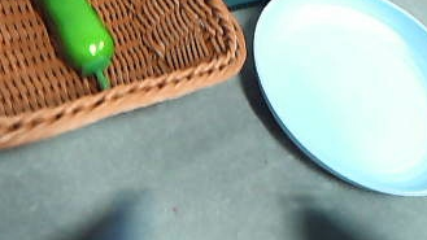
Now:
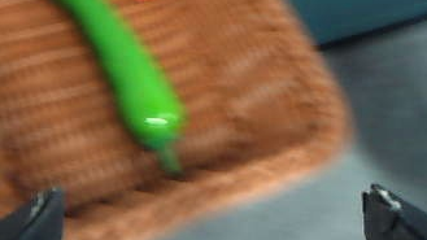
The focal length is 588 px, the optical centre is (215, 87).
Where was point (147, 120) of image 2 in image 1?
[84, 47]
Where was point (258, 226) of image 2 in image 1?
[179, 140]
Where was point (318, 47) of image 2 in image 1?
[229, 6]
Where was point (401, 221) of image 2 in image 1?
on the gripper
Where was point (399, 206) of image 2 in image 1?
on the gripper
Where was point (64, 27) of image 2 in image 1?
out of view
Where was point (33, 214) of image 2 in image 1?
on the gripper
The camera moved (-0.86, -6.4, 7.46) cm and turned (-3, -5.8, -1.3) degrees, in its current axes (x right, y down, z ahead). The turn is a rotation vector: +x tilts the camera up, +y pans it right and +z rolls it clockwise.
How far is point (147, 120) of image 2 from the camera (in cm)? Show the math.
Same point in image 1: (84, 47)
Lens distortion: small
With the camera's turn undone = (84, 47) rotated by (3, 5.8, 1.3) degrees = (146, 15)
Parallax in y = 15 - 120 = -105 px
Pixels from centre = 15 - 87 = -72 px
Depth = (focal length * move down - pixels from centre * move ahead) / parallax = (588 * (-6.4) - (-72) * 7.46) / (-105) = (-3763.2 - (-537.12)) / (-105) = -3226.08 / (-105) = 30.7 cm
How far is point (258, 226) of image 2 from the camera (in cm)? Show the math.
Same point in image 1: (179, 140)
Lens distortion: small
With the camera's turn undone = (179, 140) rotated by (3, 5.8, 1.3) degrees = (238, 109)
Parallax in y = 109 - 226 = -117 px
Pixels from centre = 109 - 87 = 22 px
Depth = (focal length * move down - pixels from centre * move ahead) / parallax = (588 * (-6.4) - 22 * 7.46) / (-117) = (-3763.2 - 164.12) / (-117) = -3927.32 / (-117) = 33.6 cm
